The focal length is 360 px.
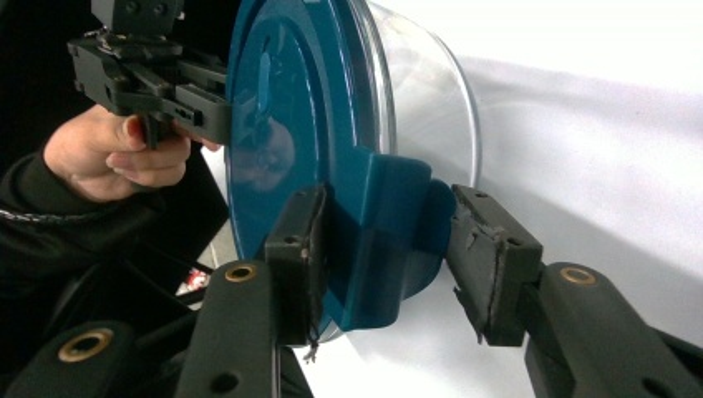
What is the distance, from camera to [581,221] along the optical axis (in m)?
0.137

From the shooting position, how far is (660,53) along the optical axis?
0.145 meters

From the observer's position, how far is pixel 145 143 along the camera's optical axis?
0.793 ft

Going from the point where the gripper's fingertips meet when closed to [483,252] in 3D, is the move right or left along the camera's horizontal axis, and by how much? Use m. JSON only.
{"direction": "right", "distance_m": 0.020}

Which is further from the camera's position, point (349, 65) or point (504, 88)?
point (504, 88)

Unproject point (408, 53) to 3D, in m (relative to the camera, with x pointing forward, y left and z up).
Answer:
(0.258, -0.041, 0.104)

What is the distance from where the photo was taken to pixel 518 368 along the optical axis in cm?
12.9

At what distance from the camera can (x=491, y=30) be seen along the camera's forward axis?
0.215 metres

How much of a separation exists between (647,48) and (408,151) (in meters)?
0.117

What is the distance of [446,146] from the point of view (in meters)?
0.197

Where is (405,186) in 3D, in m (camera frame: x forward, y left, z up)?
(0.089, -0.013, 0.003)

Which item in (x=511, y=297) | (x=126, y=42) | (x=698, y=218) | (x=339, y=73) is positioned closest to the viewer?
(x=511, y=297)

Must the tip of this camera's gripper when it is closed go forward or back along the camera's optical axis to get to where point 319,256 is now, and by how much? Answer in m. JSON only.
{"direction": "back", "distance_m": 0.030}

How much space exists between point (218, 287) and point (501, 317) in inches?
2.22

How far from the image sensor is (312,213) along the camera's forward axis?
82 mm

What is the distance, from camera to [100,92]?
0.674 ft

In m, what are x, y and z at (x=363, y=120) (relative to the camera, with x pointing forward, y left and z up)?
(0.091, -0.003, 0.020)

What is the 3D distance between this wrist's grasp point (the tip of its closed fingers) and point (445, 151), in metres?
0.099

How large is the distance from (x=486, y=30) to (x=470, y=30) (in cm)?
1.4

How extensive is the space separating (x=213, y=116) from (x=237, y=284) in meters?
0.155

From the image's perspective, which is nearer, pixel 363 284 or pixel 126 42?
pixel 363 284

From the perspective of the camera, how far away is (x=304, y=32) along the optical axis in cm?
11.3

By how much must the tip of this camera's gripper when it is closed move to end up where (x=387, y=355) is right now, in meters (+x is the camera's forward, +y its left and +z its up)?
(0.054, -0.008, -0.066)

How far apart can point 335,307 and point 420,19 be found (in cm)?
24.8

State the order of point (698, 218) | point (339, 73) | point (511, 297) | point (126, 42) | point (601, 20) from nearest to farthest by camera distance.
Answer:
point (511, 297)
point (339, 73)
point (698, 218)
point (601, 20)
point (126, 42)

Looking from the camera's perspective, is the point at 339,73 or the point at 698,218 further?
the point at 698,218

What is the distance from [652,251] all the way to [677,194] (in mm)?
22
